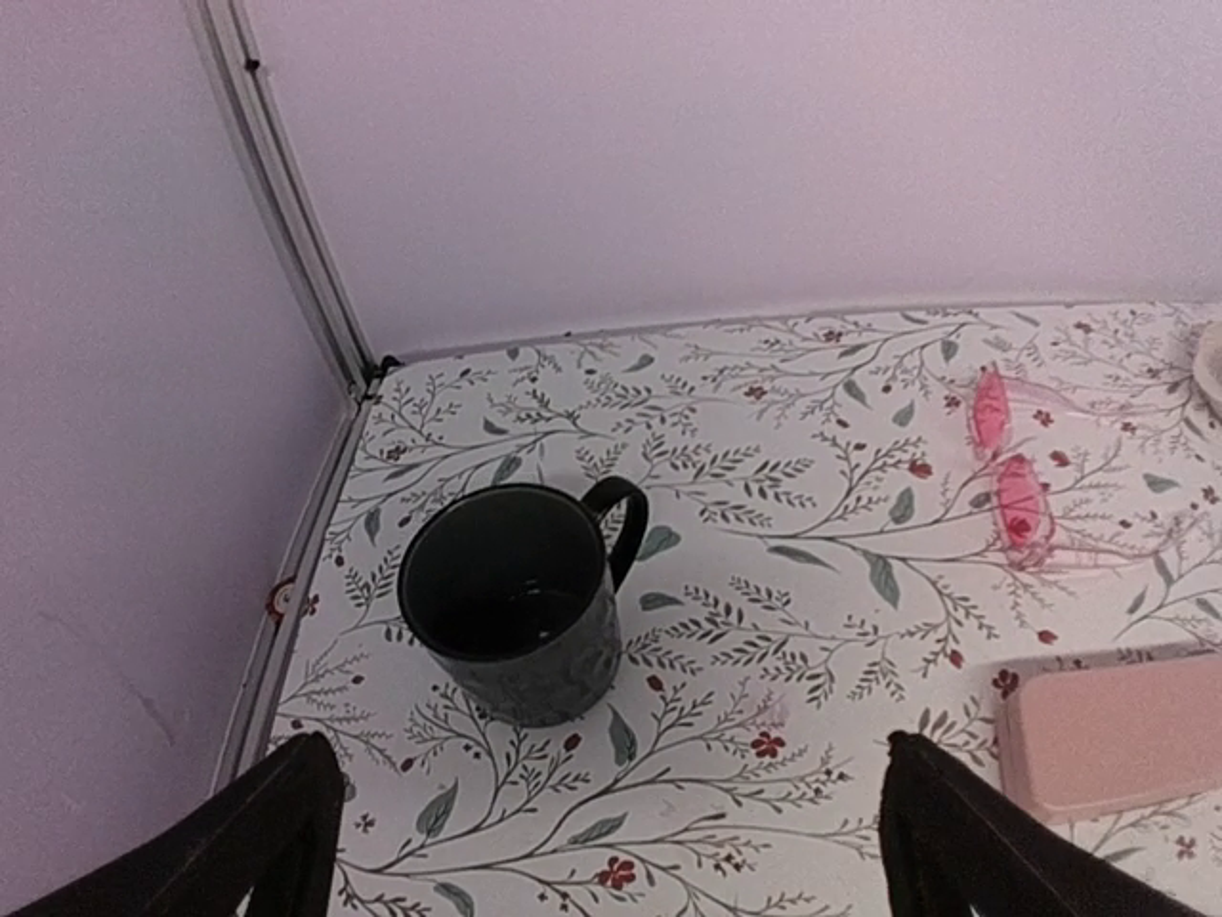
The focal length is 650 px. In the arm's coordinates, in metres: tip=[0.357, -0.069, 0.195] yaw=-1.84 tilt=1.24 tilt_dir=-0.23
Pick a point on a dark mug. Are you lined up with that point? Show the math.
Dark mug: pixel (510, 581)
Going straight down, the gripper lands at: (664, 898)
Error right in the picture ≈ -0.071 m
Error up in the picture ≈ 0.156 m
Picture right, in the arm's axes = (cos(yaw), sin(yaw)) = (cos(-1.84), sin(-1.84)) = (-0.266, -0.964)
Picture up, in the arm's axes = (-sin(yaw), cos(yaw)) = (0.964, -0.266)
Move = error right * picture right + error up * picture up = -0.071 * (-0.266, -0.964) + 0.156 * (0.964, -0.266) = (0.169, 0.027) m
New position = tip + move = (0.357, -0.069) + (0.169, 0.027) = (0.526, -0.042) m
Length of the move = sqrt(0.169^2 + 0.027^2) = 0.171 m
Lined up (within 0.02 m)? 0.171 >= 0.02, so no
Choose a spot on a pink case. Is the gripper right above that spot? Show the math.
Pink case: pixel (1096, 744)
Going straight down, the gripper lands at: (664, 898)
Error right in the picture ≈ 0.198 m
Error up in the picture ≈ 0.028 m
Picture right, in the arm's axes = (cos(yaw), sin(yaw)) = (cos(-1.84), sin(-1.84)) = (-0.266, -0.964)
Picture up, in the arm's axes = (-sin(yaw), cos(yaw)) = (0.964, -0.266)
Move = error right * picture right + error up * picture up = 0.198 * (-0.266, -0.964) + 0.028 * (0.964, -0.266) = (-0.026, -0.198) m
New position = tip + move = (0.357, -0.069) + (-0.026, -0.198) = (0.331, -0.267) m
Length of the move = sqrt((-0.026)^2 + (-0.198)^2) = 0.200 m
Lined up (within 0.02 m)? 0.200 >= 0.02, so no
